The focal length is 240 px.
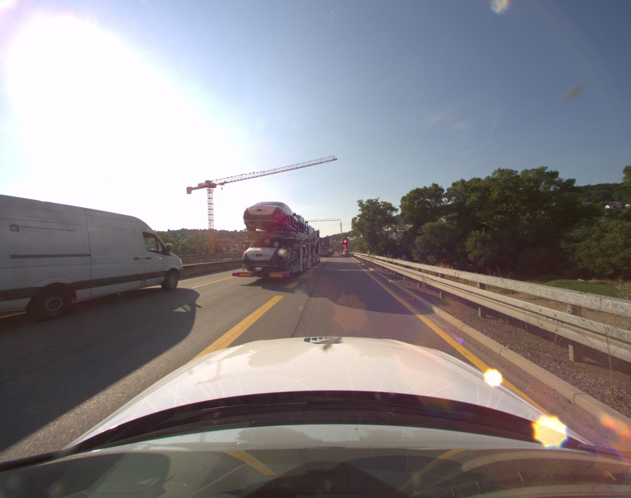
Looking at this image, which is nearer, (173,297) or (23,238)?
(23,238)

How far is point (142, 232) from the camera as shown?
24.9 ft

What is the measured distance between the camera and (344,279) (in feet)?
38.6

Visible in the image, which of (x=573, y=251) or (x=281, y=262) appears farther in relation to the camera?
(x=573, y=251)

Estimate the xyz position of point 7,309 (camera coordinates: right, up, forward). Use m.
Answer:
(-5.83, -1.14, 4.41)

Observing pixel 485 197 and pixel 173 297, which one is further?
pixel 485 197

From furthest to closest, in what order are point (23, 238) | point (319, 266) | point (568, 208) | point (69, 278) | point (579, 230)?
point (568, 208)
point (579, 230)
point (319, 266)
point (69, 278)
point (23, 238)

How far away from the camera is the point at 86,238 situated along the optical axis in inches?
230

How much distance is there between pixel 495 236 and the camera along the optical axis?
77314 mm

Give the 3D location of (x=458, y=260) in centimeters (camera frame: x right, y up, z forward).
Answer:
(4091, -383, 6976)

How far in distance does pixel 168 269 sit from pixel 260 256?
3.30m

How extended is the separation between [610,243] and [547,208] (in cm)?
2215

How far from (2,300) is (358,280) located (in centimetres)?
1025

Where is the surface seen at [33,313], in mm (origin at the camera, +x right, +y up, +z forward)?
(-5865, -1322, 4834)

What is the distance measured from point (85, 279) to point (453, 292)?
8946 millimetres

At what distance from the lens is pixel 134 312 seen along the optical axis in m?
5.76

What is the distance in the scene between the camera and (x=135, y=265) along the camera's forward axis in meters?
7.22

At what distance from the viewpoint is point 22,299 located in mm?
4655

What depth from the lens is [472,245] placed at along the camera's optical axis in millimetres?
64249

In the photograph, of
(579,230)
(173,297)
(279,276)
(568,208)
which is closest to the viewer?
(173,297)

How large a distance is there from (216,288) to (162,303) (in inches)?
97.1

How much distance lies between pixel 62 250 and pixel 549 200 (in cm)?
10037

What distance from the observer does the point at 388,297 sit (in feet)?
23.9
